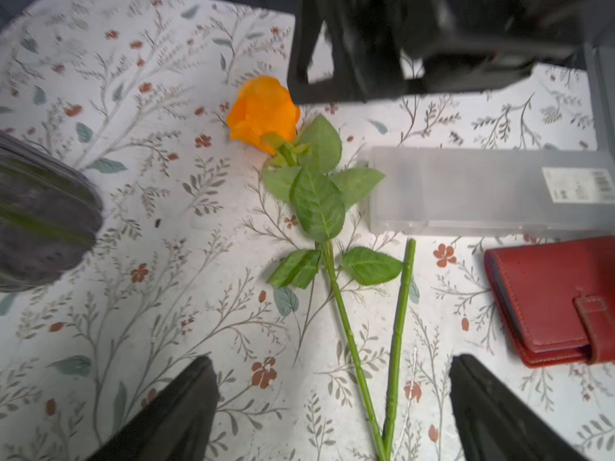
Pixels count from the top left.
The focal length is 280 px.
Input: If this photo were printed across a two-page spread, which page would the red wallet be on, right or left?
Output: right
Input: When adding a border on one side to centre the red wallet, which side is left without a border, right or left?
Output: left
